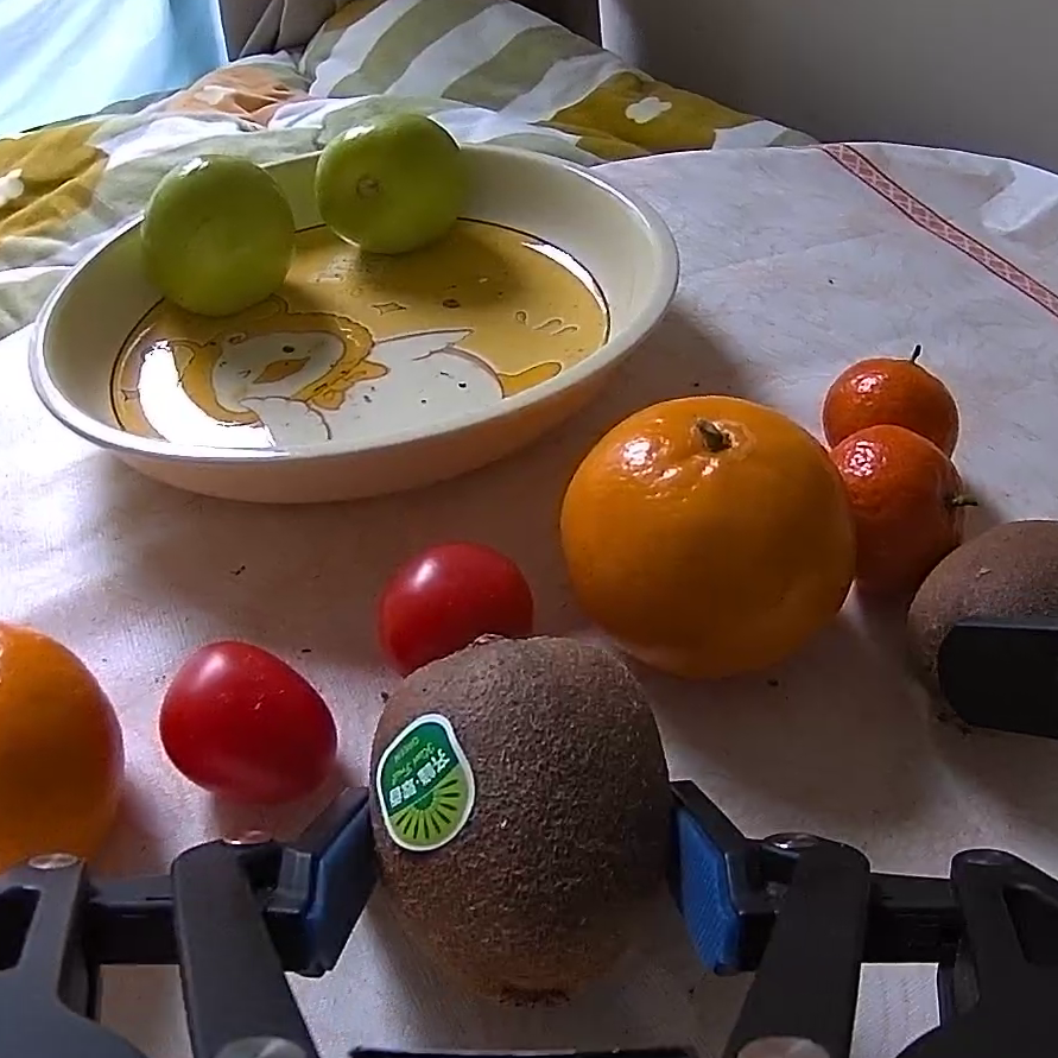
<question>Which way would a fan aimed from the large orange at [703, 517] at the smaller orange at [901, 393] push the air, left or right as seen by the camera?</question>
<answer>right</answer>
<question>If the smaller orange at [901, 393] gets towed away from the middle of the image, which side goes first, left or right?</question>
<answer>right</answer>
